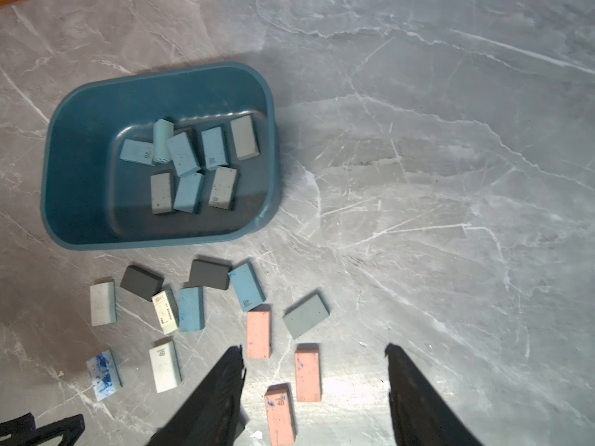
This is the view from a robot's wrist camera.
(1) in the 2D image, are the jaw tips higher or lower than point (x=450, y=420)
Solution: In the 2D image, the jaw tips appear higher than point (x=450, y=420).
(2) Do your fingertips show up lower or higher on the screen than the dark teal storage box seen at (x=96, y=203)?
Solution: The fingertips are lower in the photo.
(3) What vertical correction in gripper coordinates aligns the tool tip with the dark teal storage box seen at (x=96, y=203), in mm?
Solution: The TCP, moving up or down in gripper coordinates to center on the dark teal storage box seen at (x=96, y=203), needs to go 32 millimetres down.
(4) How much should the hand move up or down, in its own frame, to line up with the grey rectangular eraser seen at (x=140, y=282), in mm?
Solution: In the gripper's own frame, the vertical correction needed to align with the grey rectangular eraser seen at (x=140, y=282) is 104 millimetres down.
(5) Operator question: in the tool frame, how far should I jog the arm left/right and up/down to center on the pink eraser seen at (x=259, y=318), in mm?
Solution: The sideways and vertical offset from the gripper's axis to the pink eraser seen at (x=259, y=318) is 61 millimetres to the left and 120 millimetres down.
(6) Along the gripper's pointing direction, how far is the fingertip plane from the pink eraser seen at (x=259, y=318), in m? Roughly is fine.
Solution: Estimated 0.13 metres.
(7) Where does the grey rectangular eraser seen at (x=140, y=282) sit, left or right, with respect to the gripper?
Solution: Left, that's it.
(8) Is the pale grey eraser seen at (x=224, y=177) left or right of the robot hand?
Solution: Left, as far as I can tell.
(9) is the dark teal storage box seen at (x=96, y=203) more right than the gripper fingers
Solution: no
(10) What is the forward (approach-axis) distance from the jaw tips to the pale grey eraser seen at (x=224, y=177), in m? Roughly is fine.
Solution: The pale grey eraser seen at (x=224, y=177) is 0.21 metres ahead.
